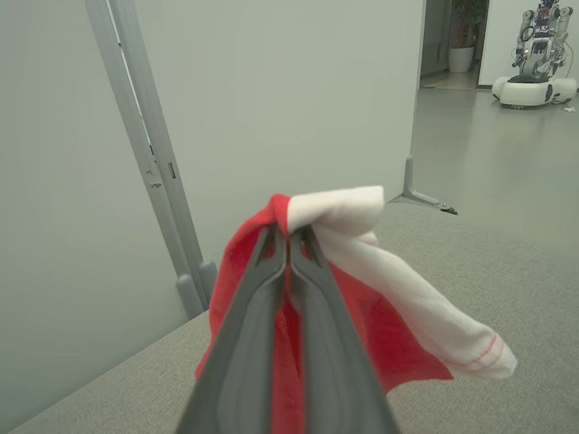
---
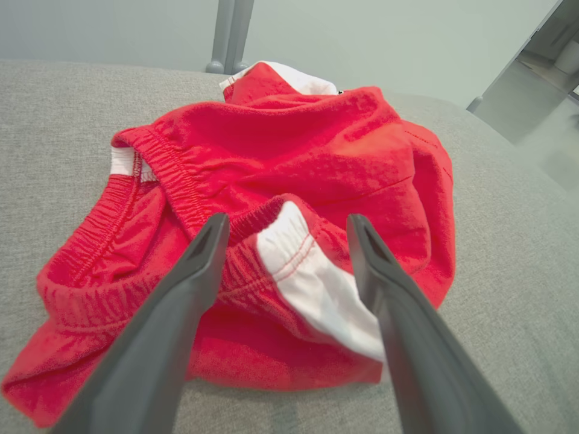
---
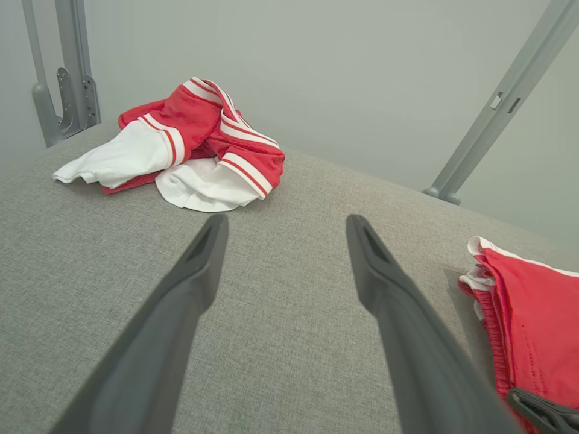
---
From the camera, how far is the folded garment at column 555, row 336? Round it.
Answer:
approx. 22 cm
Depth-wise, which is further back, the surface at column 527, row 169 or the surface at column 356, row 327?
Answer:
the surface at column 527, row 169
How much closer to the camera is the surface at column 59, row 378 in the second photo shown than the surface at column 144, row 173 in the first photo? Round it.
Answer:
42 cm
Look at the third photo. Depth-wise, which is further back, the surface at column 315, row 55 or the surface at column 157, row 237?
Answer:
the surface at column 315, row 55
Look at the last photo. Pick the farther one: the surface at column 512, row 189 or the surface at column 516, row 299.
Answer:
the surface at column 512, row 189
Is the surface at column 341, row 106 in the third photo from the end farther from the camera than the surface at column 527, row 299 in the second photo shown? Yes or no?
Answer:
yes
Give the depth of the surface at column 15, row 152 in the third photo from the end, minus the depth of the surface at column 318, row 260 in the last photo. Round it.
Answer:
13 cm
